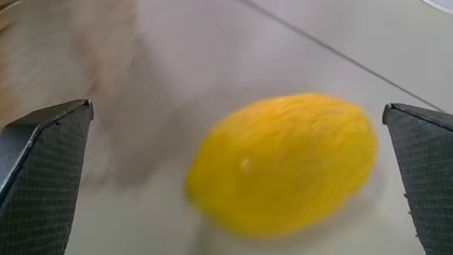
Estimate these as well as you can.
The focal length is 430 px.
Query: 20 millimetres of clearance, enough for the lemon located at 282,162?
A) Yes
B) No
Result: B
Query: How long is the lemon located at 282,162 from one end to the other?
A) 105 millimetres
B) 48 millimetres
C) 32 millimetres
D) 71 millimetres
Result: D
